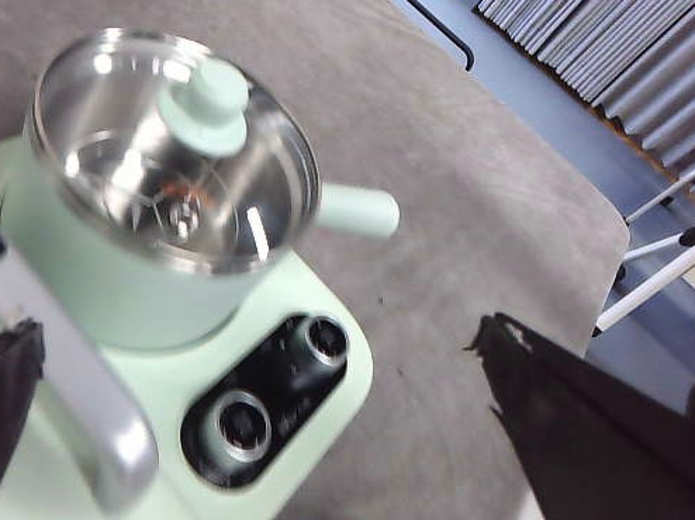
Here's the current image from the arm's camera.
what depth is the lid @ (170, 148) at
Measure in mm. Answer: 311 millimetres
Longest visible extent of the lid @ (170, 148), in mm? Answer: 153 millimetres
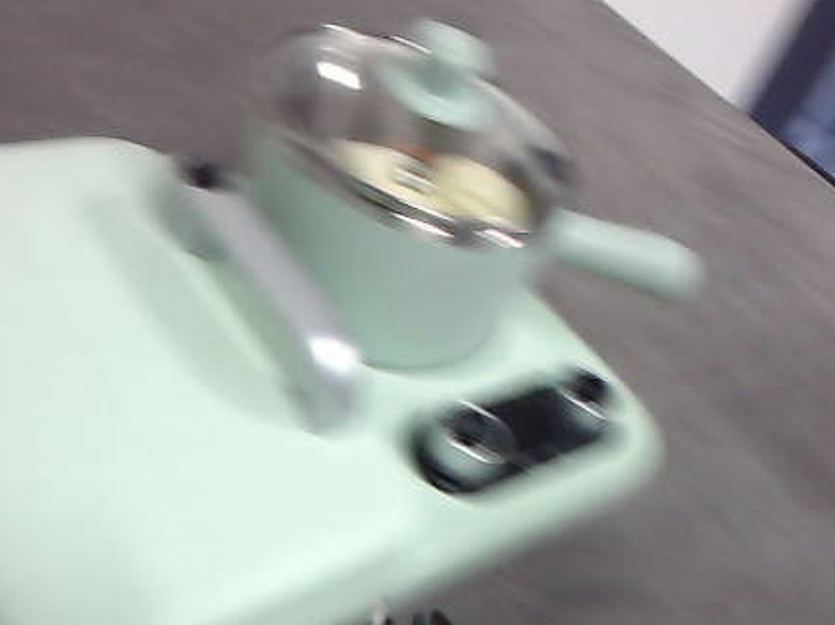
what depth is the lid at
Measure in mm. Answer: 398 millimetres
